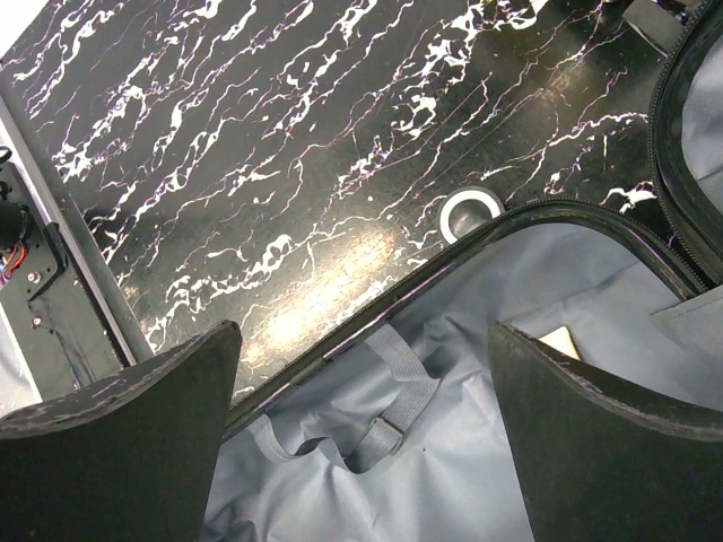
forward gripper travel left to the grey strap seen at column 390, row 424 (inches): 2.2
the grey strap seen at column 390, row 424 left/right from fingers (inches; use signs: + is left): -0.8
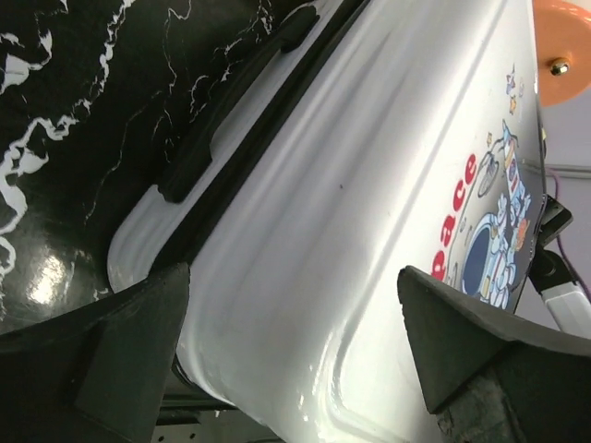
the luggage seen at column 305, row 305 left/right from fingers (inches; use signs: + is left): -0.2
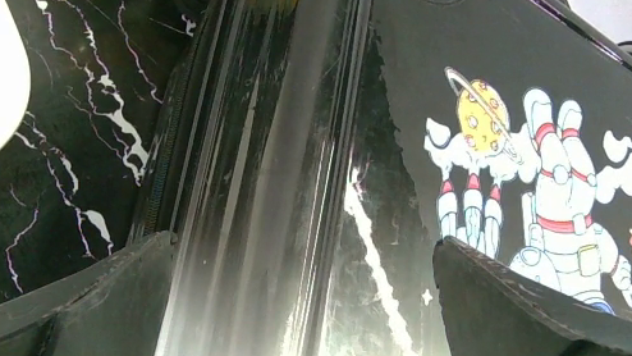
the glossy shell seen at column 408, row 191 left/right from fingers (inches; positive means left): -1.8
